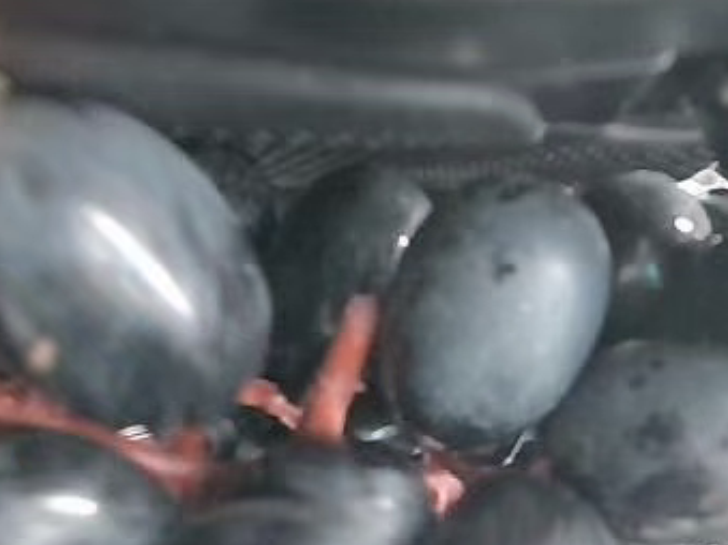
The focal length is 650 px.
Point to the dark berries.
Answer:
(488, 314)

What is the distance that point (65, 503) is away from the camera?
6.5 cm

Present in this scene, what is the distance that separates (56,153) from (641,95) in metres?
0.057

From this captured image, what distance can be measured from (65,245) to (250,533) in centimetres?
3.4

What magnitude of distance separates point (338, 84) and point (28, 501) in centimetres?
4.8

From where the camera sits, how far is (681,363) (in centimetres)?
6.2

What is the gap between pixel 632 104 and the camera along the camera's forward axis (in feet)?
0.208

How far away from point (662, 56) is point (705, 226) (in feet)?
0.088

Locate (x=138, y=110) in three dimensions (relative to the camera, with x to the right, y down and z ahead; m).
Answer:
(-0.021, -0.015, 0.070)

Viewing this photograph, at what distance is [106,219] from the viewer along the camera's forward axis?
71 millimetres

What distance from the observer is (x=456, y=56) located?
5.9 cm

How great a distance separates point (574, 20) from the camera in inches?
2.16

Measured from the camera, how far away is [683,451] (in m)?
0.058

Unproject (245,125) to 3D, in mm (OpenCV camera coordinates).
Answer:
(-11, -13, 67)

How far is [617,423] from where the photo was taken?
64 mm
